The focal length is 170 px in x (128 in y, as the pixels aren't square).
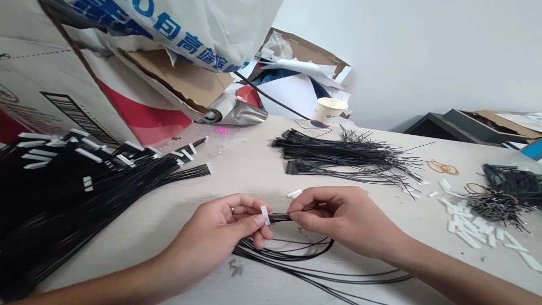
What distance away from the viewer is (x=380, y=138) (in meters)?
0.452

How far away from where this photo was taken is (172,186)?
0.241 metres

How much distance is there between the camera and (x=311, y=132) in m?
0.443

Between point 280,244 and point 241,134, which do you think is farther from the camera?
point 241,134

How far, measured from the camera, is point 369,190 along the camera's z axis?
304 millimetres

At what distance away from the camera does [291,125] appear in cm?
45.2

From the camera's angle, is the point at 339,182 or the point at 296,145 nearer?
the point at 339,182

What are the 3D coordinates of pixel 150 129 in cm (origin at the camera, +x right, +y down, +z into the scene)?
(-19.1, -4.7, 26.2)

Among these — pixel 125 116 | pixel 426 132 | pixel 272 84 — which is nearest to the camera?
pixel 125 116

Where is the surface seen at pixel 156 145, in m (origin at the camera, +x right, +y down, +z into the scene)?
(-0.204, -0.016, 0.291)

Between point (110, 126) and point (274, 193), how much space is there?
26.8 centimetres

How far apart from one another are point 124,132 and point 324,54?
0.976 meters

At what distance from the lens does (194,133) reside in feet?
1.157

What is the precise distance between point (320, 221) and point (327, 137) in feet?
1.085

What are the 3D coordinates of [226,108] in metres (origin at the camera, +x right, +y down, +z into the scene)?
(-0.105, -0.132, 0.399)

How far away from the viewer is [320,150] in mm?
365

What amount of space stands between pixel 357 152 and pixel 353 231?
273 mm

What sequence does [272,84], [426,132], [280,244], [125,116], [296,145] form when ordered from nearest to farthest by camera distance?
[280,244] < [125,116] < [296,145] < [272,84] < [426,132]

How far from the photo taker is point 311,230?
0.506ft

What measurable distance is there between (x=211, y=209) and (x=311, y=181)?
18.7 cm

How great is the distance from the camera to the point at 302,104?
662 millimetres

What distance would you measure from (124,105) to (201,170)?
14.6 centimetres

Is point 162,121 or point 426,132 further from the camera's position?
point 426,132
